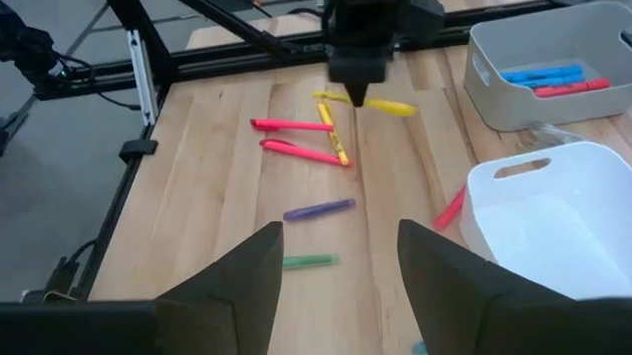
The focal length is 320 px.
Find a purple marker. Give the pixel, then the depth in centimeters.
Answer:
[320,208], 39.5 centimeters

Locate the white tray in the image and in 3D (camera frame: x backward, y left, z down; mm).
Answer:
(554, 226), at (-343, -254, 52)

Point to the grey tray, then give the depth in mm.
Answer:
[494,92], 394 mm

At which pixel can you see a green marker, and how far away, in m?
(310, 260), 0.361 m

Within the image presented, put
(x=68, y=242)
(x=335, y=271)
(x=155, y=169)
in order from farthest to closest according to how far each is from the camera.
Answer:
(x=68, y=242) → (x=155, y=169) → (x=335, y=271)

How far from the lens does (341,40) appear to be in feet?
1.064

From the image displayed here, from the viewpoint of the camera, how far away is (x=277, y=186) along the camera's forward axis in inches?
16.91

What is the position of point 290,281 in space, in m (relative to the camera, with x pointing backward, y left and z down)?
(-0.353, 0.028, 0.114)

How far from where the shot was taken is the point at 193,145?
0.500 meters

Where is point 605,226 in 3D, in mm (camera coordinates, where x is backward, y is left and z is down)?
(-322, -288, 49)

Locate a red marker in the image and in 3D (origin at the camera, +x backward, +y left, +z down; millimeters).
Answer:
[452,207], at (-371, -156, 35)

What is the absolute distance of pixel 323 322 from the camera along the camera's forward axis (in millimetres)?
323

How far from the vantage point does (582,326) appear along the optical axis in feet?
0.141

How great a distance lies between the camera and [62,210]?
1.553m

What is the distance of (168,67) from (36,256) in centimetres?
140.8

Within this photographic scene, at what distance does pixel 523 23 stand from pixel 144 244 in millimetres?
592

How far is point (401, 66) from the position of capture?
21.23 inches

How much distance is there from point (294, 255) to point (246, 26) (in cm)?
38.7

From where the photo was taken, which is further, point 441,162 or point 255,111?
point 255,111

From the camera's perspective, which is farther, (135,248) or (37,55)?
(37,55)

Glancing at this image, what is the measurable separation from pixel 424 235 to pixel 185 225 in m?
0.382

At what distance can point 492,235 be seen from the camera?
348 mm
